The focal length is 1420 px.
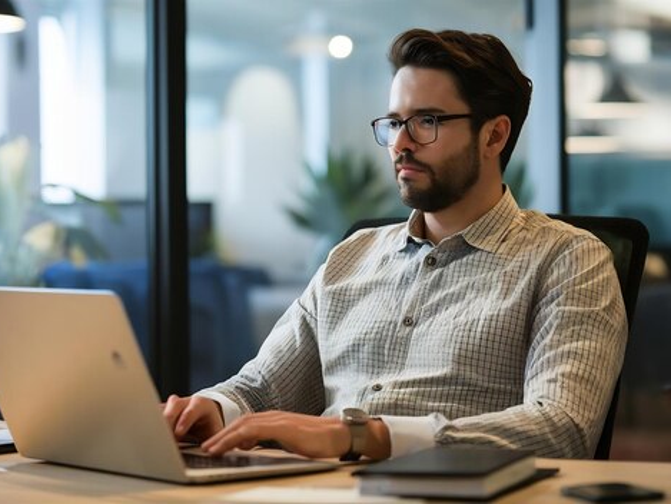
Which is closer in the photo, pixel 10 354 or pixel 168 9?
pixel 10 354

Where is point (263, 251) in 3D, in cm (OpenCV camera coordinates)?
(-23, 0, 448)

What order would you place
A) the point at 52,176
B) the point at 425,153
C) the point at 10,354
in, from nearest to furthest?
the point at 10,354 < the point at 425,153 < the point at 52,176

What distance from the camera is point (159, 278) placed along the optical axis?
14.2 ft

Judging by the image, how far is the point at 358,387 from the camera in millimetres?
2467

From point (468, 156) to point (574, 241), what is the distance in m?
0.27

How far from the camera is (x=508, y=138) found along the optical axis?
263cm

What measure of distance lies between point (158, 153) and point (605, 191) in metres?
1.46

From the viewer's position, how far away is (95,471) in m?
1.95

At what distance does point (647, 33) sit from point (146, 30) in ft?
5.26

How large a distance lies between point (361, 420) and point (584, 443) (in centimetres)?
42

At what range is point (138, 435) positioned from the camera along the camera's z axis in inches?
70.9

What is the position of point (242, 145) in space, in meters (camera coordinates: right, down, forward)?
(-0.29, -0.33, 4.44)

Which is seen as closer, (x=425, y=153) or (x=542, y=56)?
(x=425, y=153)

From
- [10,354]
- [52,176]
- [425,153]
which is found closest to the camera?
[10,354]

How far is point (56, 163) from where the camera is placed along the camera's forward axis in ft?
13.8

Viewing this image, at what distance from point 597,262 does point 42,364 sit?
0.96m

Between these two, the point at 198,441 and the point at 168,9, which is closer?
the point at 198,441

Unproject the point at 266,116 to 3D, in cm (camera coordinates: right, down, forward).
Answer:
(-22, -43, 448)

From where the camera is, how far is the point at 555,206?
15.3 feet

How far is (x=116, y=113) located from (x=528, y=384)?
2.30 m

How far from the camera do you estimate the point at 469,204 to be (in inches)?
101

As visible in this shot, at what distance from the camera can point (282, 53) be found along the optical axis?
14.7ft
